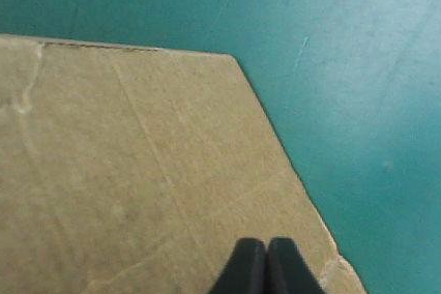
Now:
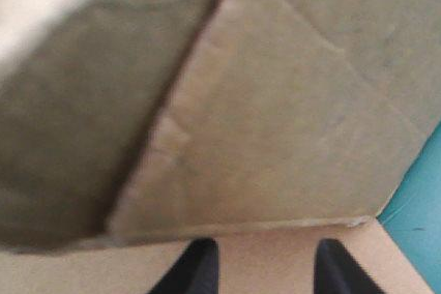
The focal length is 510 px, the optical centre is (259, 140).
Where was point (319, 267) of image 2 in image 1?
on the gripper
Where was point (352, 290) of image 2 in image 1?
on the gripper
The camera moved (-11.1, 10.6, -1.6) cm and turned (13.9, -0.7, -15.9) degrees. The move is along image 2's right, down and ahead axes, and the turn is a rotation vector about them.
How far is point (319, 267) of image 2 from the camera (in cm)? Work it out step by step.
Same point in image 1: it moves with the camera, so can't triangulate
Depth by eye ~ 11.0 cm
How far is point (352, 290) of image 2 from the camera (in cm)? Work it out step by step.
Same point in image 1: it moves with the camera, so can't triangulate
Depth by eye ~ 9.3 cm
